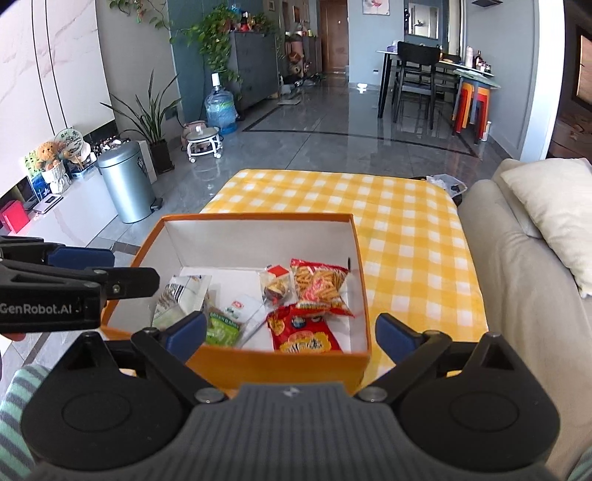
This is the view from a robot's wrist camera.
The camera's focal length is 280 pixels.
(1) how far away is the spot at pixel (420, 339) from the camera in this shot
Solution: 0.089 m.
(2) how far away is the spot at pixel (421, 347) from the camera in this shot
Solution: 0.076 m.
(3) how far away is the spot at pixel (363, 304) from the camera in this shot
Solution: 0.268 m.
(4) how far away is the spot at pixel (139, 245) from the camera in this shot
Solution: 1.178 m.
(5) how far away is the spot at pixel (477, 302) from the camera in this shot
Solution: 0.378 m.
